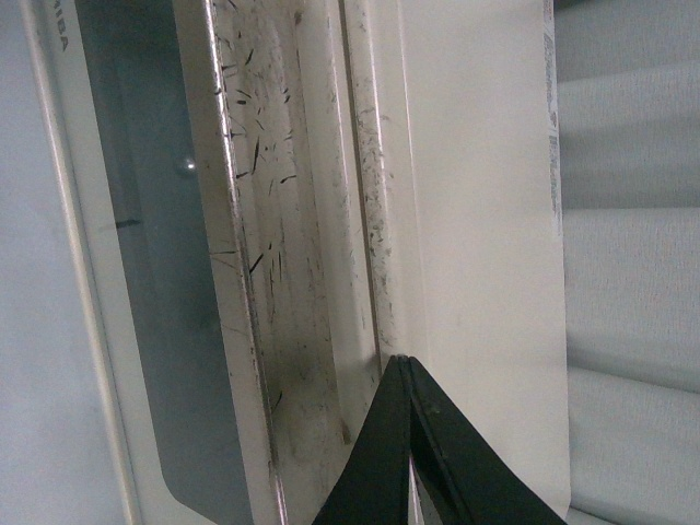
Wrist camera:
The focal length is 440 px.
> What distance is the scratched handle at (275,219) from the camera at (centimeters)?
9.3 cm.
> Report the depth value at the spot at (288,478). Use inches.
4.0 in.
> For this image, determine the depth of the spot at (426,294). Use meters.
0.110 m.
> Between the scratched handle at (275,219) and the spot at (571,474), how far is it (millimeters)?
290 mm.
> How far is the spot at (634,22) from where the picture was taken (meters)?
0.233 m.
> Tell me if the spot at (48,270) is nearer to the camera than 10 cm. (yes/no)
No.
